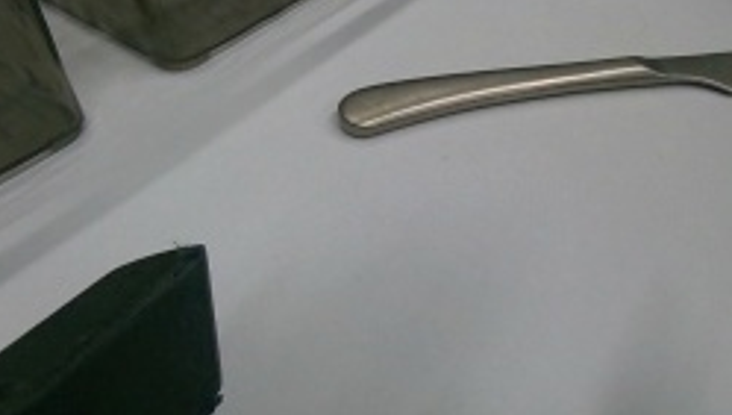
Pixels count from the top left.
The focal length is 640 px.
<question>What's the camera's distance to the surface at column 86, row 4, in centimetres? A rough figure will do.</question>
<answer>About 23 centimetres</answer>
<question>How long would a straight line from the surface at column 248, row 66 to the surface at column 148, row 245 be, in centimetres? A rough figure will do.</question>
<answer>About 8 centimetres</answer>
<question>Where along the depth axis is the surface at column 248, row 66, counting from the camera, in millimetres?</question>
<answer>About 229 millimetres</answer>
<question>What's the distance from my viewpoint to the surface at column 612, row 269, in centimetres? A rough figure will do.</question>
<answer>About 16 centimetres</answer>
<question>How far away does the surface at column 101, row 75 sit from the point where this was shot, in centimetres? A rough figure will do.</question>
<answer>About 23 centimetres</answer>
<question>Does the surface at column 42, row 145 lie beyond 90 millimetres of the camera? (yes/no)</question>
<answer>Yes</answer>
